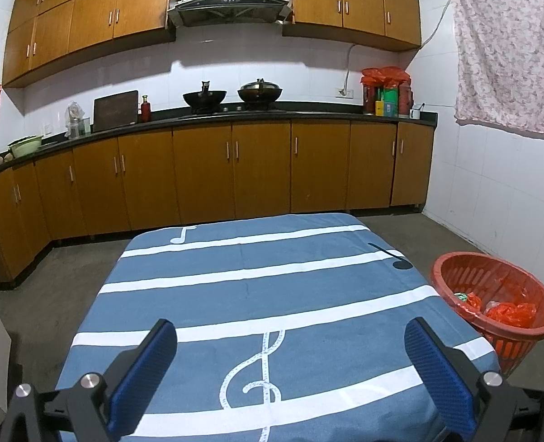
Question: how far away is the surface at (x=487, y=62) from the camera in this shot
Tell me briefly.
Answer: 1.13 metres, roughly.

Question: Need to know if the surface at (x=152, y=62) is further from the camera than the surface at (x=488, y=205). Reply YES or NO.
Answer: YES

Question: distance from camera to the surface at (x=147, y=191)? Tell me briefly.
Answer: 1.69 metres.

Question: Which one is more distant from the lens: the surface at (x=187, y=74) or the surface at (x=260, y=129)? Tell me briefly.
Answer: Probably the surface at (x=187, y=74).

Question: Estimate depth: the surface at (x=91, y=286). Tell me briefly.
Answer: That's 1.25 metres.

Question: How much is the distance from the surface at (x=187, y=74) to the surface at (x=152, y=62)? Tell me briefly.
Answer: That's roughly 0.34 metres.

